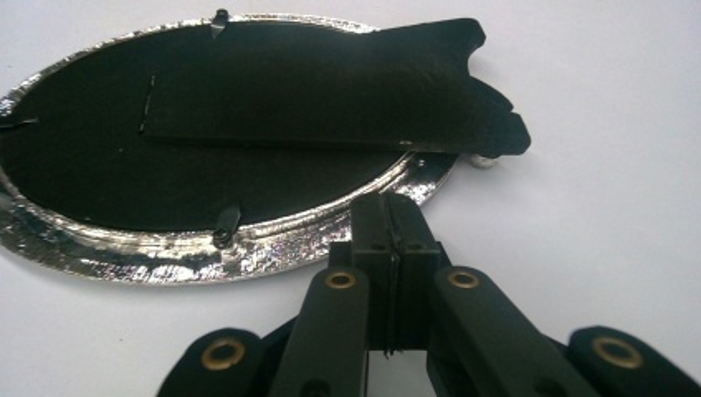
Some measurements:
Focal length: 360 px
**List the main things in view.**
picture frame with a stand, black gripper, white surface

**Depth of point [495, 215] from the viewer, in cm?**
Approximately 12.4 cm.

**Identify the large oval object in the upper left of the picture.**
It is a silver-rimmed picture frame seen from the back.

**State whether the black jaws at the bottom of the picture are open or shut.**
The jaws are shut.

